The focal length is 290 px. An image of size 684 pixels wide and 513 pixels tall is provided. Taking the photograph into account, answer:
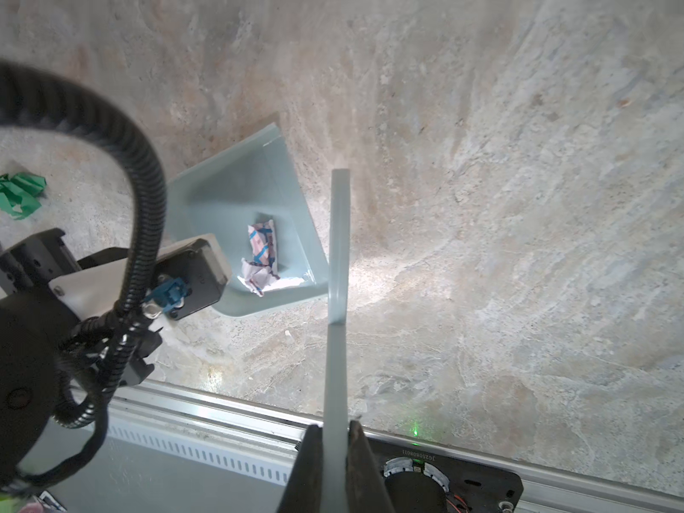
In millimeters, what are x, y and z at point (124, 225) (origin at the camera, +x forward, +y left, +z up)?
(272, 214, 28)

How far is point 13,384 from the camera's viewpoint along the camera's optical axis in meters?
0.079

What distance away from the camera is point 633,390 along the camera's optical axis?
0.232 meters

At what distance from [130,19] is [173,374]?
32.6 cm

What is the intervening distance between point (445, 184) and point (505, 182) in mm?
38

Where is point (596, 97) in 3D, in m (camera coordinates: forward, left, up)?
(0.178, -0.143, 0.083)

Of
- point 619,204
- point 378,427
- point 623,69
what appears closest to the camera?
point 623,69

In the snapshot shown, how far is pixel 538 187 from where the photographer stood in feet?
0.649

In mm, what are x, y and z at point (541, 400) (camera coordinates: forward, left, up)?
(251, -171, -117)

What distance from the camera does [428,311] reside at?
0.242 metres

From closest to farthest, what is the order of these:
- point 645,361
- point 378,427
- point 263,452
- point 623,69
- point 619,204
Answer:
1. point 623,69
2. point 619,204
3. point 645,361
4. point 378,427
5. point 263,452

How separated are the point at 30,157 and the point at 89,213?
0.069 m

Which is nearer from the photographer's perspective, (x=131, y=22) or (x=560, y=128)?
(x=560, y=128)

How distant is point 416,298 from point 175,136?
0.761ft

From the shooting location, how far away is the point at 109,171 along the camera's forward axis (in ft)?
0.837

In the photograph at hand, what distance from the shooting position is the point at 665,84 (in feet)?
0.562

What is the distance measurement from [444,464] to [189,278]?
0.965 feet

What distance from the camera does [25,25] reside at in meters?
0.225

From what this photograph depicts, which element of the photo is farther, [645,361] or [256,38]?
[645,361]

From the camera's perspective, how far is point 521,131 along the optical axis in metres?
0.190

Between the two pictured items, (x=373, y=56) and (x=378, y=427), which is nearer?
(x=373, y=56)

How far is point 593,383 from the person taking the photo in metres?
0.236

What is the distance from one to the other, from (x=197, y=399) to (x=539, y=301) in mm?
374
